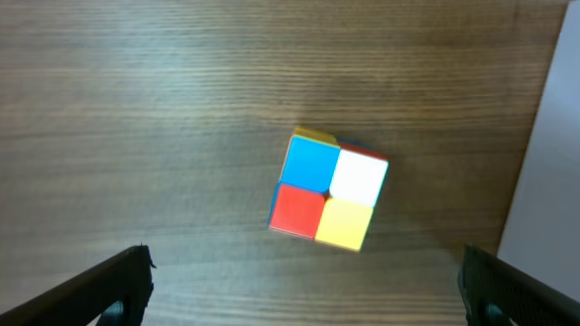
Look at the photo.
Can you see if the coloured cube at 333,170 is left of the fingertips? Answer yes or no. No
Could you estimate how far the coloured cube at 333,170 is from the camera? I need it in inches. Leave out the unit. 6.2
